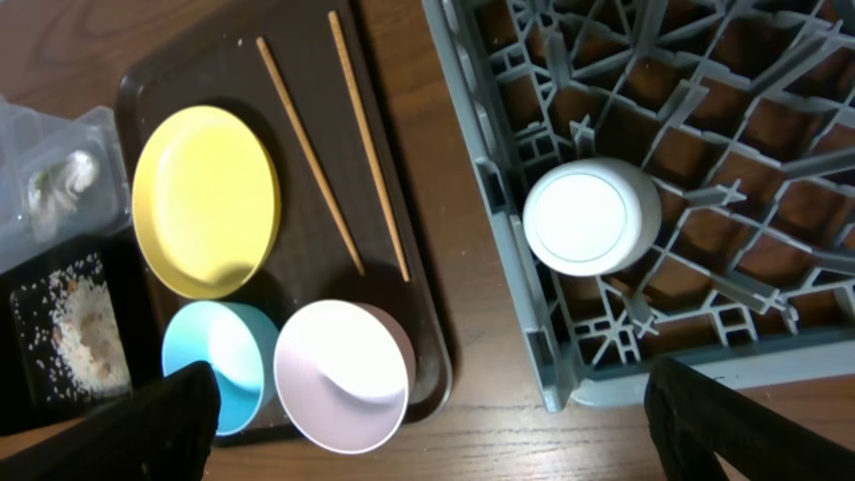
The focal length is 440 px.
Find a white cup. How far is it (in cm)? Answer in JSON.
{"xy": [592, 213], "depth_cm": 20.9}
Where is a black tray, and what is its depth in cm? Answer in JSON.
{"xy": [206, 68], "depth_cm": 42.9}
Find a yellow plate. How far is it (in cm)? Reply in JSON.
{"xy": [206, 185], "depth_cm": 43.1}
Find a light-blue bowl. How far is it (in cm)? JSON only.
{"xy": [221, 333], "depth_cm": 41.8}
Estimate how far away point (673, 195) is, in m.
0.283
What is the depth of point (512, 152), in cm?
30.0
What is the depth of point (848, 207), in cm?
25.1
